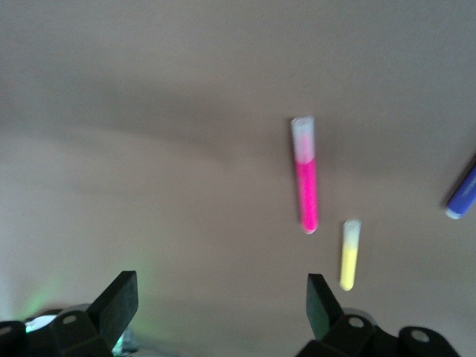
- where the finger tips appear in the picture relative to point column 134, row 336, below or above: above
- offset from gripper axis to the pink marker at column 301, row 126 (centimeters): right 5.7, up 9.9
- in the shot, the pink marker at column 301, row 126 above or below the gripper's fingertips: above
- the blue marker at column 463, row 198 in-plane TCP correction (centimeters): right 20.8, up 3.9
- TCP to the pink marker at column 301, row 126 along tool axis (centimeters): 6.6
